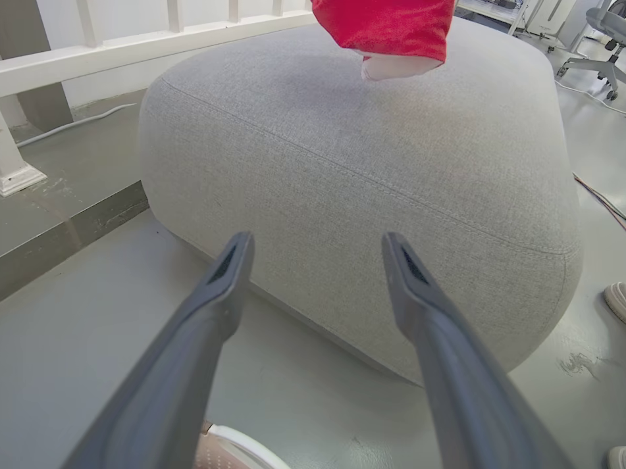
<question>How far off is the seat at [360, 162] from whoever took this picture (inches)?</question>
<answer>12.3</answer>
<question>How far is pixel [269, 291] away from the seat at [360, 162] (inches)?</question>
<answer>8.6</answer>
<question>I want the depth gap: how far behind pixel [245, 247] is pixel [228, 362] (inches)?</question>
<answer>14.7</answer>
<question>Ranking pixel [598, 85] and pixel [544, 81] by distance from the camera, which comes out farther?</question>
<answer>pixel [598, 85]</answer>
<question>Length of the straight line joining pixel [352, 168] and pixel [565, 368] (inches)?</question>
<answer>22.7</answer>
